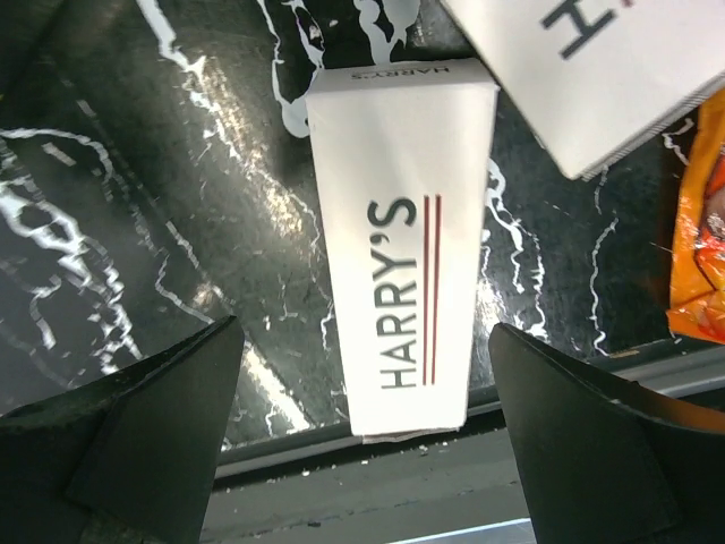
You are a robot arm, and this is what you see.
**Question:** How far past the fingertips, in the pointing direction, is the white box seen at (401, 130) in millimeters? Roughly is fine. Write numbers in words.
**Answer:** Thirty-nine millimetres.

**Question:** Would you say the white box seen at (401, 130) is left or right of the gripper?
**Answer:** Right.

